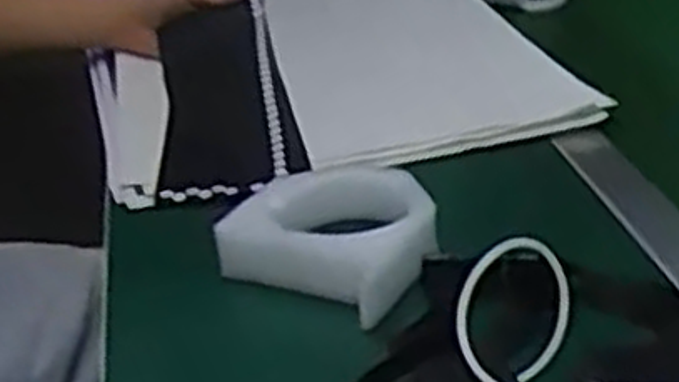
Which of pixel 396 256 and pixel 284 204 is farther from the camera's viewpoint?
pixel 284 204

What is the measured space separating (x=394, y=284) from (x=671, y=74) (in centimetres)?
91.7

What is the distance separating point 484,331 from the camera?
0.70 meters

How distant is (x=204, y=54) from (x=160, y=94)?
2.35 inches

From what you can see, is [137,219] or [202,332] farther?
[137,219]

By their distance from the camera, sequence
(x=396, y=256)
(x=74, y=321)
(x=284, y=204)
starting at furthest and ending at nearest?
(x=74, y=321) → (x=284, y=204) → (x=396, y=256)

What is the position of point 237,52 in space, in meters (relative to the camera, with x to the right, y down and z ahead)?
(-0.098, -0.133, 1.113)

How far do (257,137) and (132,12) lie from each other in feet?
0.58

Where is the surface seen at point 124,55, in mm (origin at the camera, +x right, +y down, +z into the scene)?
(-211, -132, 1131)

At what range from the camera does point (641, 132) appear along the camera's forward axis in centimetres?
157.7

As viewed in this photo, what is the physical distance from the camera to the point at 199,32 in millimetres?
1107

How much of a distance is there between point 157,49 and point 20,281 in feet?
0.97

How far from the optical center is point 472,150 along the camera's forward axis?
908 millimetres

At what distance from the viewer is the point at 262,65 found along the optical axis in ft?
3.53

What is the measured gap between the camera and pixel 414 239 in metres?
0.71

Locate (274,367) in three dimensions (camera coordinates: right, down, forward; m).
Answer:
(-0.042, 0.113, 0.733)

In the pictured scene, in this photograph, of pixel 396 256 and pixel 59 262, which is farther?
pixel 59 262

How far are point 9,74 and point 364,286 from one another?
0.58 meters

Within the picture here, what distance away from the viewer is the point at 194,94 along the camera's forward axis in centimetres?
114.5

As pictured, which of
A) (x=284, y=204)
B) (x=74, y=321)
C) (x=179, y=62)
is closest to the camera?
(x=284, y=204)

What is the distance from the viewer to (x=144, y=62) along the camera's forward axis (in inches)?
44.69

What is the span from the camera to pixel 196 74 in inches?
44.60

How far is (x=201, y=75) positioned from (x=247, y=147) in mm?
90
